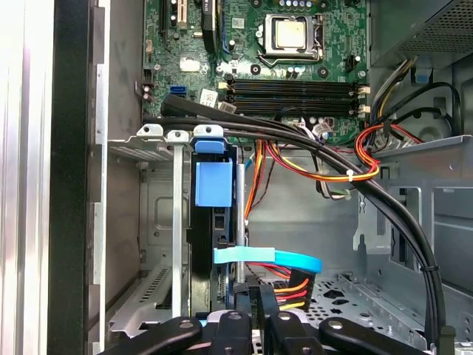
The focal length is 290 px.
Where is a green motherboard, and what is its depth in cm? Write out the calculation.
Position in the image: (176, 58)
Edge pixels: (143, 58), (365, 58)
Size in the image = 365 − 143 = 222 px
Physical size ≈ 24.5 cm
Depth = focal length × physical size / size in the image = 290 × 24.5 / 222 = 32.0 cm
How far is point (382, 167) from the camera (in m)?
0.29
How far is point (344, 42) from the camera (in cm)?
32.5
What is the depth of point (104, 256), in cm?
15.9
